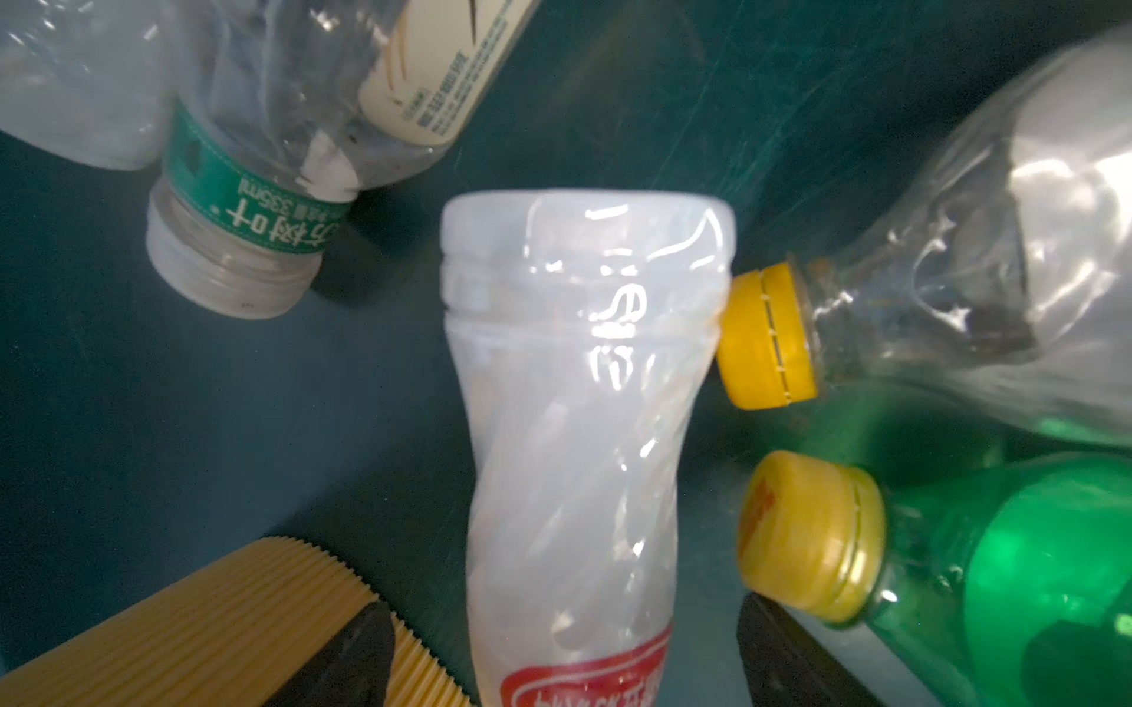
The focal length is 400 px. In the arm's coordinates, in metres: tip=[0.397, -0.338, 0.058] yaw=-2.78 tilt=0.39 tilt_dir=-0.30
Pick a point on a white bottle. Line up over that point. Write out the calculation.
White bottle: at (312, 116)
Where the gripper would land: (553, 615)
Offset right in the image ≈ -0.045 m
Offset up in the image ≈ 0.101 m
Image right, in the arm's axes = (cos(yaw), sin(yaw)) = (cos(-2.78), sin(-2.78)) = (-0.935, -0.354)
Image up, in the arm's axes = (-sin(yaw), cos(yaw)) = (0.354, -0.935)
Move = offset right × image right + offset up × image up = -0.045 × (-0.935, -0.354) + 0.101 × (0.354, -0.935) = (0.078, -0.079) m
New position = tip + move = (0.397, -0.338) + (0.078, -0.079) = (0.475, -0.417) m
Distance to move = √(0.078² + (-0.079)²) = 0.111 m
Already lined up (within 0.02 m)? 0.111 ≥ 0.02, so no
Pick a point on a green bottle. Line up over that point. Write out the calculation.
Green bottle: at (980, 565)
Where the gripper would land: (553, 615)
Offset right in the image ≈ 0.083 m
Offset up in the image ≈ 0.023 m
Image right, in the arm's axes = (cos(yaw), sin(yaw)) = (cos(-2.78), sin(-2.78)) = (-0.935, -0.354)
Image up, in the arm's axes = (-sin(yaw), cos(yaw)) = (0.354, -0.935)
Move = offset right × image right + offset up × image up = 0.083 × (-0.935, -0.354) + 0.023 × (0.354, -0.935) = (-0.069, -0.051) m
New position = tip + move = (0.397, -0.338) + (-0.069, -0.051) = (0.328, -0.389) m
Distance to move = √((-0.069)² + (-0.051)²) = 0.086 m
Already lined up (within 0.02 m)? 0.086 ≥ 0.02, so no
